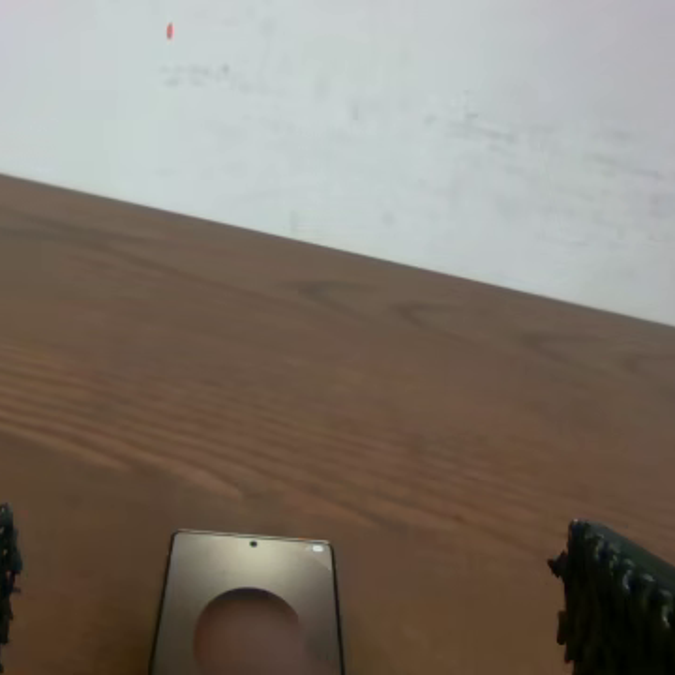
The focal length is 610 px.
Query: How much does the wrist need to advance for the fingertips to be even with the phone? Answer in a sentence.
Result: In the gripper's forward direction, the gap from the tips to the phone measures 12.2 centimetres.
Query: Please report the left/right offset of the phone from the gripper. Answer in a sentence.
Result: The side-to-side move that centers the gripper on the phone is 2.3 centimetres left.
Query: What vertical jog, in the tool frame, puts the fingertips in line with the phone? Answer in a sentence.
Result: The gripper's vertical error to the phone, expressed in its own frame, is 15.1 centimetres down.
